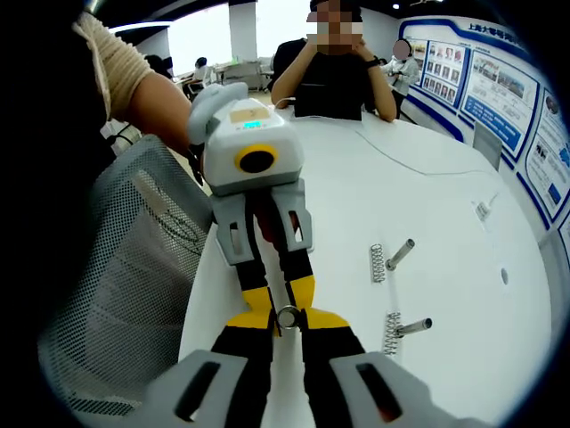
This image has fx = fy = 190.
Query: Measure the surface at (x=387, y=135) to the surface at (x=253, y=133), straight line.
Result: From the surface at (x=387, y=135) to the surface at (x=253, y=133) it is 54.1 centimetres.
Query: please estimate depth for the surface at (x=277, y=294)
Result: The camera is separated from the surface at (x=277, y=294) by 20.5 centimetres.
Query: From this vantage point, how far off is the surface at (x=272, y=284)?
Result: Seen from the camera, the surface at (x=272, y=284) lies at a depth of 21.2 centimetres.
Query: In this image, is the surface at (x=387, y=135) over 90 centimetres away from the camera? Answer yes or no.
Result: no
